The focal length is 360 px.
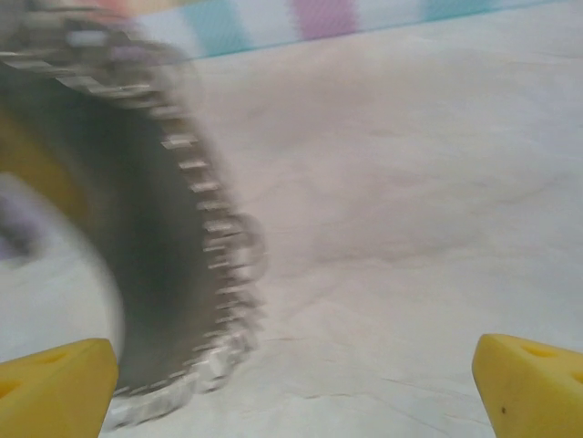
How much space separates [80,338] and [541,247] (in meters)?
0.477

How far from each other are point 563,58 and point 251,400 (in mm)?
470

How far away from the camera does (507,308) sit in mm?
288

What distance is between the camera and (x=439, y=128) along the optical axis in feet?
1.273

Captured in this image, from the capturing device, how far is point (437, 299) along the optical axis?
30.8 centimetres

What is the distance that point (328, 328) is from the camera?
0.325 m

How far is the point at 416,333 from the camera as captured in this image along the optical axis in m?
0.300

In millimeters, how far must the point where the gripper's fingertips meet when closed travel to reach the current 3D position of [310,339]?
244

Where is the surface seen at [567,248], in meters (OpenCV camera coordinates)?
(0.233, 0.024, 0.295)

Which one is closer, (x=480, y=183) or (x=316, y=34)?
(x=480, y=183)

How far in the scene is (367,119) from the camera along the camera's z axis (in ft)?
1.394

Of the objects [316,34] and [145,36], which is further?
[145,36]

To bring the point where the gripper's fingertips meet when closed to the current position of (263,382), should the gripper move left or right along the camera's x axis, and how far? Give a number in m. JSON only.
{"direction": "left", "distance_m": 0.023}

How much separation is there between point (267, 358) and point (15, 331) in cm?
33.8

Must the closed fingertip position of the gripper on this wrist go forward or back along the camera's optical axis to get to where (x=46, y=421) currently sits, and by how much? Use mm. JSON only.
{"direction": "back", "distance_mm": 23}

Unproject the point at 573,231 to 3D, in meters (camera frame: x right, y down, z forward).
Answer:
(0.242, 0.009, 0.299)

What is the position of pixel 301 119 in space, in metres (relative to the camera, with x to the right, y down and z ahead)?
(0.019, -0.130, 0.459)

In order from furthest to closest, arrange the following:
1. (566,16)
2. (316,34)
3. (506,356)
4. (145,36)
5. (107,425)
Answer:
(145,36)
(316,34)
(566,16)
(107,425)
(506,356)

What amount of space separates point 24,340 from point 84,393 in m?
0.453

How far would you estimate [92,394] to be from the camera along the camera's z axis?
0.085 m

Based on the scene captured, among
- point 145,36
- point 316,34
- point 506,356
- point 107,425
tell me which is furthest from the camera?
point 145,36

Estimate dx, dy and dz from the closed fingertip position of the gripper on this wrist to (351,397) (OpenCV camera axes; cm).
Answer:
(5.1, 11.0, 20.0)

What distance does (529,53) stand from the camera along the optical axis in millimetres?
397

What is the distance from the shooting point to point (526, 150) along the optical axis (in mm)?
345

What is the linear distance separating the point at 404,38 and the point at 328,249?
311mm

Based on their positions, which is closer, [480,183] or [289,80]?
[480,183]

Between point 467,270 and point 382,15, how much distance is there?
0.377m
